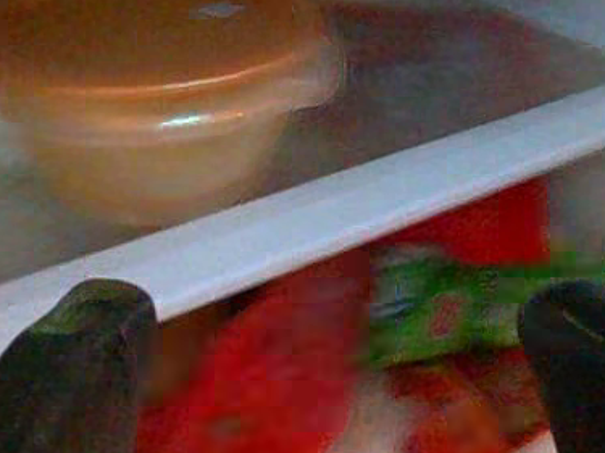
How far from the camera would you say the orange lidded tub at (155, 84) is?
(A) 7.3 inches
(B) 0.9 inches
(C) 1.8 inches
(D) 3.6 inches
A
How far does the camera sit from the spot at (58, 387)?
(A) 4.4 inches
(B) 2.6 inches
B
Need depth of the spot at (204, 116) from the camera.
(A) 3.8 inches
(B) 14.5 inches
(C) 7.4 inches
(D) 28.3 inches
C
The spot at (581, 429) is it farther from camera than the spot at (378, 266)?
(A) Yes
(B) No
B
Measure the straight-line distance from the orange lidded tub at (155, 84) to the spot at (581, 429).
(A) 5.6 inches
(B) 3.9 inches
A
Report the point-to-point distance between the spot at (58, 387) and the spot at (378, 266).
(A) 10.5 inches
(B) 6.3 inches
A
